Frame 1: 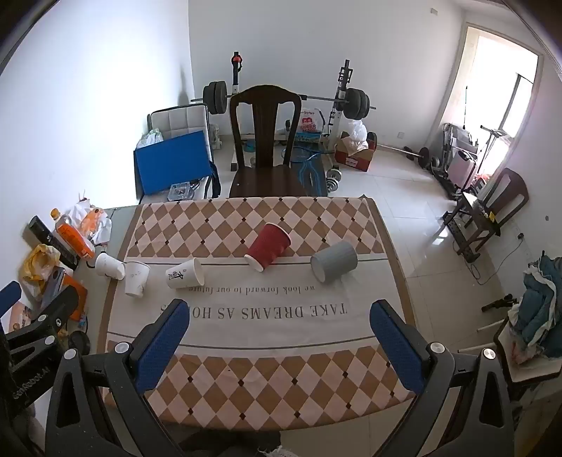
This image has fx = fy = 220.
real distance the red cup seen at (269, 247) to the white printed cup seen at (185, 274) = 22.0 cm
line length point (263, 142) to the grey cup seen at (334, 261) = 100.6 cm
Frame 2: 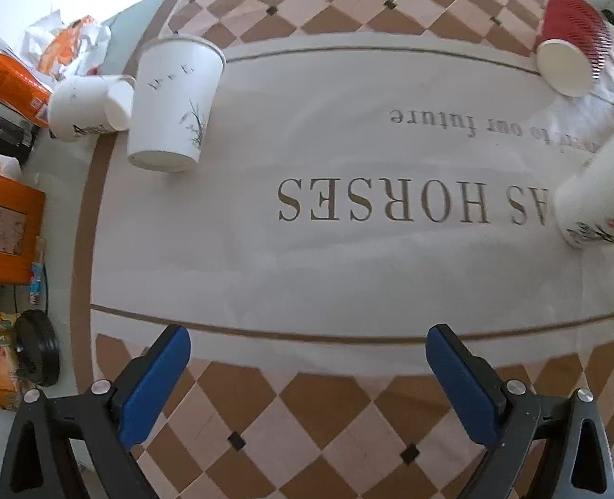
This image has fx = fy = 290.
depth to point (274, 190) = 18.9 cm
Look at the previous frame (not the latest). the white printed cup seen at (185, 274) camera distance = 49.1 cm
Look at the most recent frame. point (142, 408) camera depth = 6.7 cm
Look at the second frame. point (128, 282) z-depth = 19.8 cm
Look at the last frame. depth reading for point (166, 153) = 16.3 cm
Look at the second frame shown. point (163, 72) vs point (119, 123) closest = point (163, 72)
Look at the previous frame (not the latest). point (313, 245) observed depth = 63.8 cm
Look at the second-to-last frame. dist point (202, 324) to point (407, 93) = 288.8 cm
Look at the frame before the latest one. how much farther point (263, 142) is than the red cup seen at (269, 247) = 70.5 cm
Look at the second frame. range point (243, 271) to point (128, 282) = 10.3 cm
